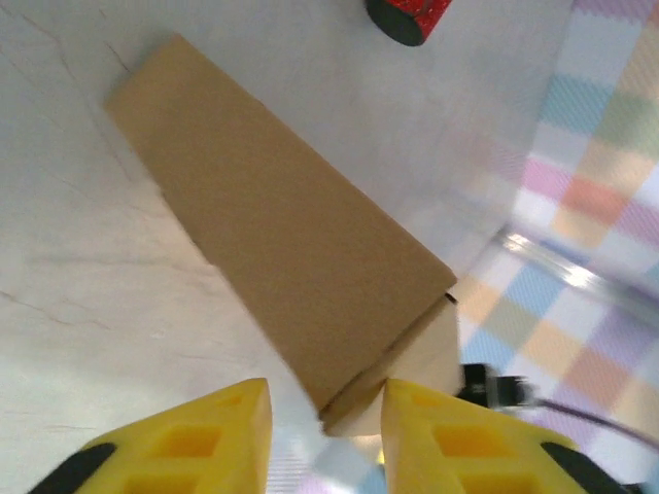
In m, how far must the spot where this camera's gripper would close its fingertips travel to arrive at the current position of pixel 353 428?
0.010

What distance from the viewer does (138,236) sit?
7.65 inches

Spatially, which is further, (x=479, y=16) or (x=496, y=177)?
(x=496, y=177)

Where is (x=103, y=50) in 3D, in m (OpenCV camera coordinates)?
(-0.078, -0.070, 0.142)

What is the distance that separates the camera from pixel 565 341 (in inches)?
31.37

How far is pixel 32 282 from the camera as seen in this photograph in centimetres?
16.7

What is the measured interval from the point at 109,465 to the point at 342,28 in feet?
0.743

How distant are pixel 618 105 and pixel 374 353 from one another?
2.010 feet

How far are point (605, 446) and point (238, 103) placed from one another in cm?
87.2

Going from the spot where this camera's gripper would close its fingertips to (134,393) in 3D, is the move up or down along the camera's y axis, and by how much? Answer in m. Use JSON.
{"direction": "down", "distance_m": 0.057}

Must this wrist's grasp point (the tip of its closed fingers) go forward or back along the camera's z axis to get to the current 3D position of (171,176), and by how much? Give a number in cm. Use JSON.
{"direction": "forward", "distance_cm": 2.7}

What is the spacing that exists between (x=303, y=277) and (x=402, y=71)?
23.7 cm

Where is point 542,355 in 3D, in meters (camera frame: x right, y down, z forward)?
(0.433, 0.213, 0.795)

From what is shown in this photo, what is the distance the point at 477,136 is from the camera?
461mm

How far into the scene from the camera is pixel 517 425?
6.8 cm

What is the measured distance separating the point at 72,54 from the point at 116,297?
116 millimetres

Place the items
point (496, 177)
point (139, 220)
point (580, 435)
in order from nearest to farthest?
point (139, 220)
point (496, 177)
point (580, 435)

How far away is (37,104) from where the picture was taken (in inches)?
5.35

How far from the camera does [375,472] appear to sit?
764mm

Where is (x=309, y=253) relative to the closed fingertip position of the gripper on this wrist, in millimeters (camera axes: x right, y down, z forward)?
(-4, -34, 7)

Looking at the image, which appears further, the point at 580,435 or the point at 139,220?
the point at 580,435

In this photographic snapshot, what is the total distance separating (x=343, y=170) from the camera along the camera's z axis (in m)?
0.296

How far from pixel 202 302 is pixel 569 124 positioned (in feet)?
1.954

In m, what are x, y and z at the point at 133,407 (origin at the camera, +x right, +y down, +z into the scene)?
(-0.123, 0.103, 0.260)

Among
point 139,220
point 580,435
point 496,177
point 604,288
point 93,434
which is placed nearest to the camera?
point 139,220

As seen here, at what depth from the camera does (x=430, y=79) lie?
1.049 feet

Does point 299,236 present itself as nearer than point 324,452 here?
Yes
